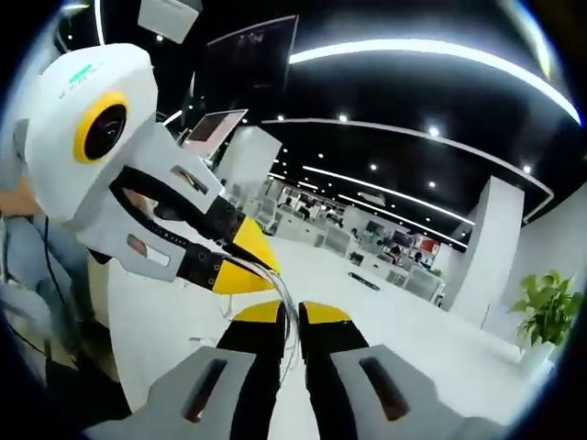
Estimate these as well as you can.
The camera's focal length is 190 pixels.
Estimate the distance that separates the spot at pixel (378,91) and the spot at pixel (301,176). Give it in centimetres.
Close to 358.0 cm.
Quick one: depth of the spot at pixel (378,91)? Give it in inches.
Maybe 80.8 in.
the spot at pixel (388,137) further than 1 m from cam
Yes.
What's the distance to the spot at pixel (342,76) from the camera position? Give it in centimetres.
Maybe 212.6 cm.
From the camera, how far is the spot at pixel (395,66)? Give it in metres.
1.491 m.
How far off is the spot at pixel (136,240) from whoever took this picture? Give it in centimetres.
About 8.7 cm.
